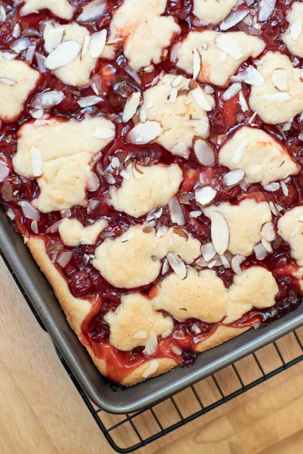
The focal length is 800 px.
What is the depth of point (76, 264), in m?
0.400
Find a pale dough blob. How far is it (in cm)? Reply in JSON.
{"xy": [140, 255], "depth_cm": 40.0}
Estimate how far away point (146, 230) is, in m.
0.399
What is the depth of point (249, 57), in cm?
40.0
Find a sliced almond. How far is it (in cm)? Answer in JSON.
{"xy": [219, 232], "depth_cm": 40.4}
